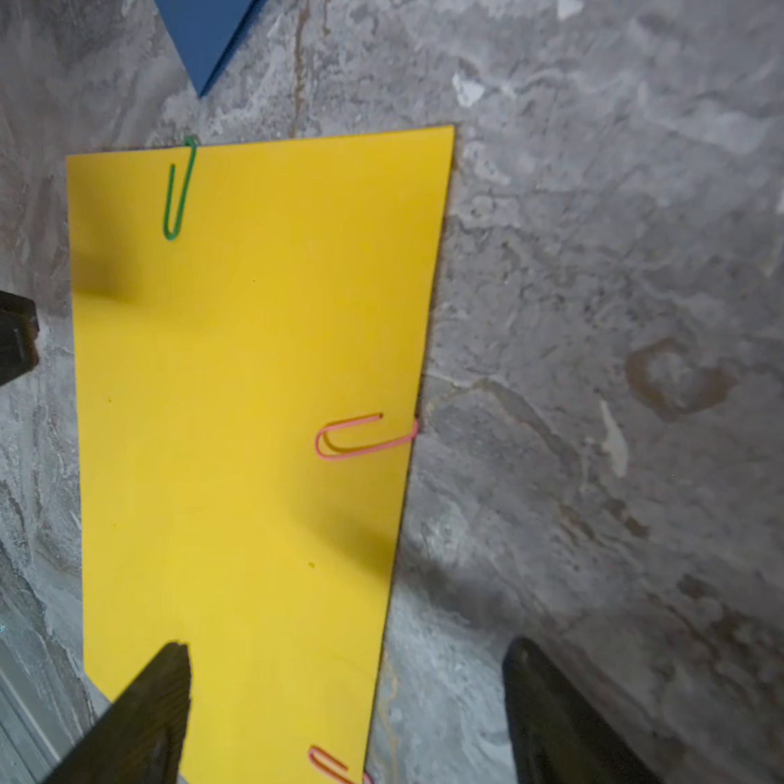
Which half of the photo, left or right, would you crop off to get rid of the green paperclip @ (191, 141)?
Left.

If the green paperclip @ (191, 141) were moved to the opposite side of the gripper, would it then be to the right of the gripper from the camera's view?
Yes.

